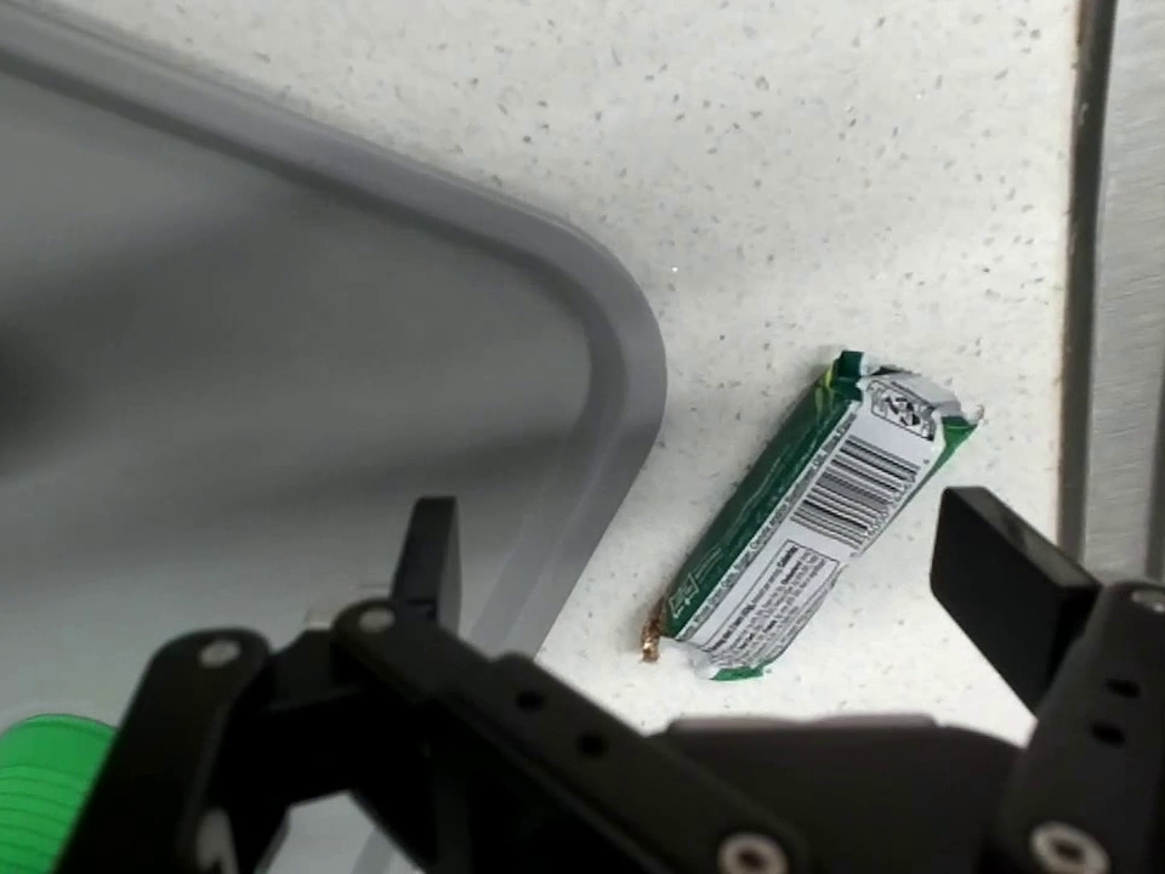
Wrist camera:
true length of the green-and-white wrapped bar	11.3 cm
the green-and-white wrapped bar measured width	4.1 cm
